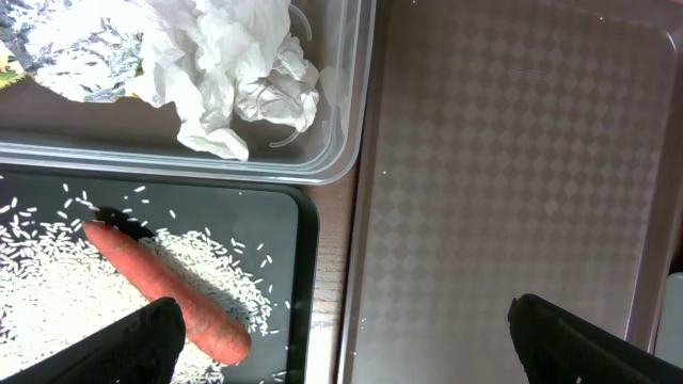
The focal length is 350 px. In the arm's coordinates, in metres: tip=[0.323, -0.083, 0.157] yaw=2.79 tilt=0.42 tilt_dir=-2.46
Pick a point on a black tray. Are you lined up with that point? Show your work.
Black tray: pixel (252, 212)
Spot straight below the gripper: (292, 217)
Offset right in the picture ≈ -0.029 m
Offset up in the picture ≈ 0.004 m
Picture right, in the arm's axes = (cos(yaw), sin(yaw)) = (cos(2.79), sin(2.79)) = (-0.939, 0.344)
Picture up, in the arm's axes = (-sin(yaw), cos(yaw)) = (-0.344, -0.939)
Move = offset right · picture right + offset up · picture up = -0.029 · (-0.939, 0.344) + 0.004 · (-0.344, -0.939) = (0.026, -0.014) m
Goal = tip + move = (0.323, -0.083) + (0.026, -0.014) = (0.349, -0.097) m
Distance to move = √(0.026² + (-0.014)²) = 0.030 m
Lined up (within 0.02 m)? 0.030 ≥ 0.02, so no
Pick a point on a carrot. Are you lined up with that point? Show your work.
Carrot: pixel (217, 332)
Spot straight below the gripper: (292, 217)
Offset right in the picture ≈ -0.052 m
Offset up in the picture ≈ -0.071 m
Picture right, in the arm's axes = (cos(yaw), sin(yaw)) = (cos(2.79), sin(2.79)) = (-0.939, 0.344)
Picture up, in the arm's axes = (-sin(yaw), cos(yaw)) = (-0.344, -0.939)
Move = offset right · picture right + offset up · picture up = -0.052 · (-0.939, 0.344) + (-0.071) · (-0.344, -0.939) = (0.073, 0.049) m
Goal = tip + move = (0.323, -0.083) + (0.073, 0.049) = (0.396, -0.034) m
Distance to move = √(0.073² + 0.049²) = 0.088 m
Lined up (within 0.02 m)? 0.088 ≥ 0.02, so no
